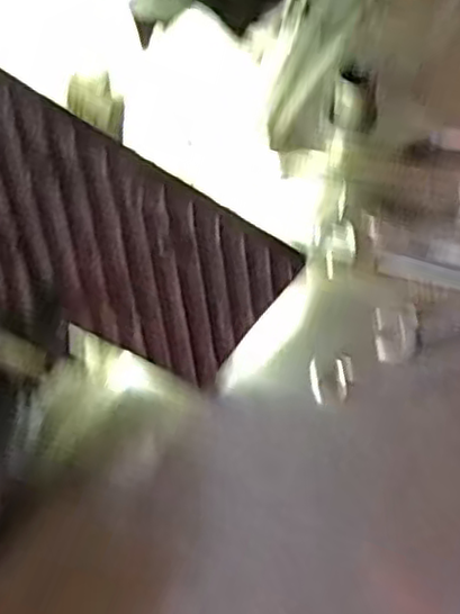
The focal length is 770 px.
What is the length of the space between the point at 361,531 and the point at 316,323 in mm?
117

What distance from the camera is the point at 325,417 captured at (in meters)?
0.444

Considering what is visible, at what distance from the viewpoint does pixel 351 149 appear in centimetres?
46.5

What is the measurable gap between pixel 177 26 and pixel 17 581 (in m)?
0.422

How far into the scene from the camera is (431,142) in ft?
1.527

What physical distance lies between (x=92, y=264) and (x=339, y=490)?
189 mm

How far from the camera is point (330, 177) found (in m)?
0.462

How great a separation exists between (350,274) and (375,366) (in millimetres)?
54

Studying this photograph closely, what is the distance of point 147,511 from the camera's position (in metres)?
0.440

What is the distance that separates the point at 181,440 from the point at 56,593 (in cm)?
18.4

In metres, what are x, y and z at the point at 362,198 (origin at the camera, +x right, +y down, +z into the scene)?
(0.080, -0.066, 0.458)

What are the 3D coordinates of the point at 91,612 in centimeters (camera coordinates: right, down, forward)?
(-9.3, 20.5, 55.3)

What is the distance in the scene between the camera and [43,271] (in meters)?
0.369

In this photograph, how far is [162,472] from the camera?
44.3 centimetres

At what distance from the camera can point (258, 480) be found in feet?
1.451

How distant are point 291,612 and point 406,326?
165 mm

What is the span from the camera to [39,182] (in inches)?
13.71

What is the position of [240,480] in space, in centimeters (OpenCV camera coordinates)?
(0.6, 9.5, 44.2)
